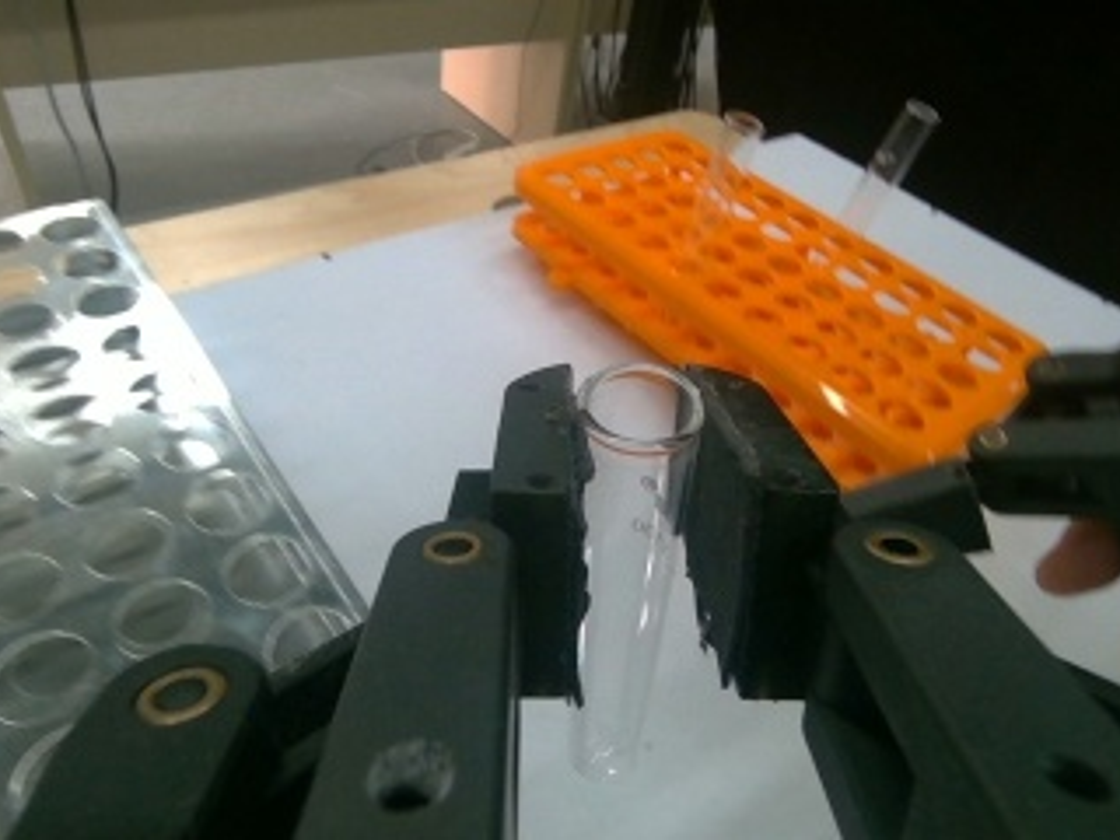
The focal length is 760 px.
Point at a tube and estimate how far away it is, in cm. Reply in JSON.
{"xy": [918, 120], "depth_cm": 32.8}
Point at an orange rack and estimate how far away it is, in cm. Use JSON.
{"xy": [757, 292], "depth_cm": 33.2}
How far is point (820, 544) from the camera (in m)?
0.08
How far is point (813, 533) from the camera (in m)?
0.08
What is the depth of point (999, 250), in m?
0.50
